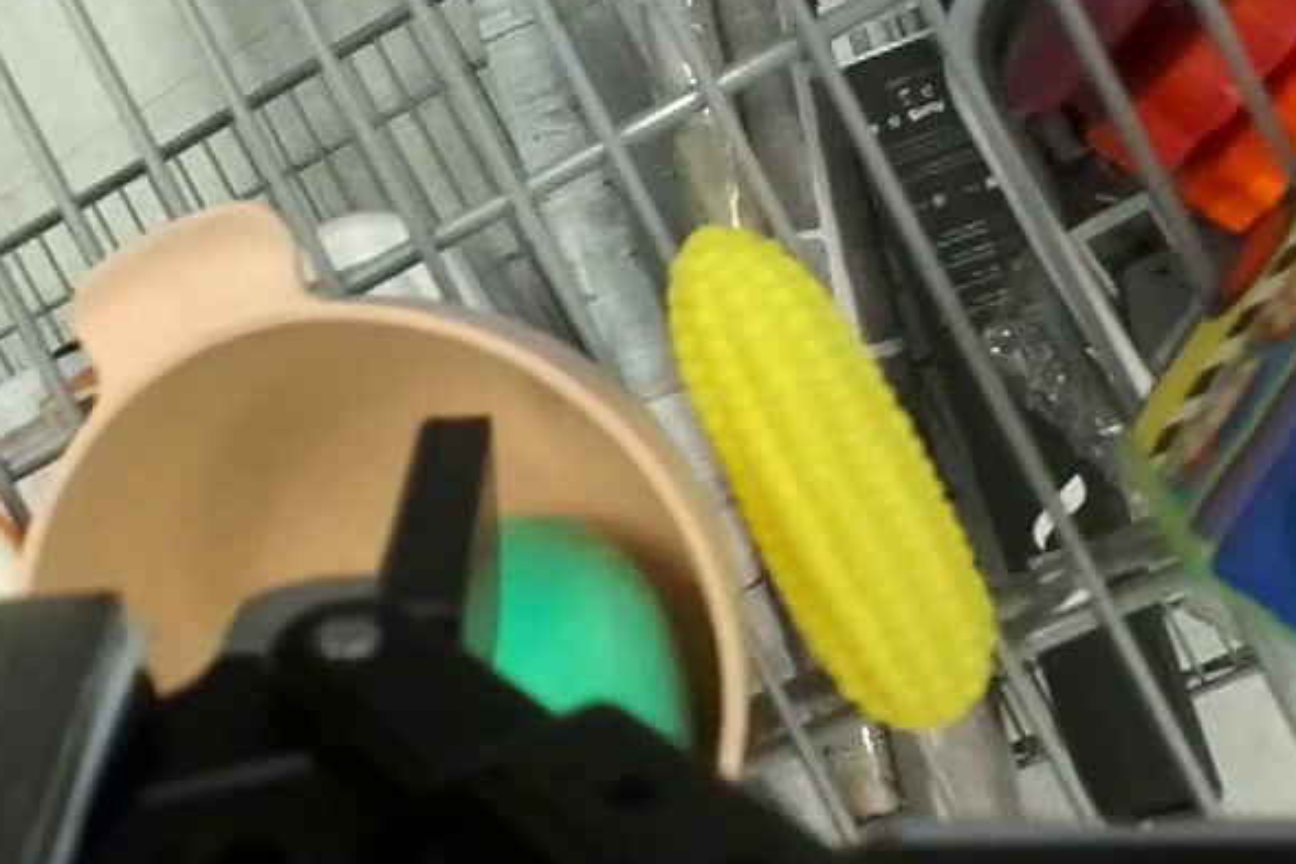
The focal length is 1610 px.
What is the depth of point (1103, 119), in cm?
65.3
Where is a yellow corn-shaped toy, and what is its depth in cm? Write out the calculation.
Position in the image: (806, 423)
Opposite edges: (717, 227), (944, 725)
Apparent span = √((944 − 717)² + (725 − 227)²) = 547 px
Physical span ≈ 9.1 cm
Depth = focal length × physical span / apparent span = 1610 × 9.1 / 547 = 26.8 cm
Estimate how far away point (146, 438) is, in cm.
26.3
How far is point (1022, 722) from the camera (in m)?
0.816
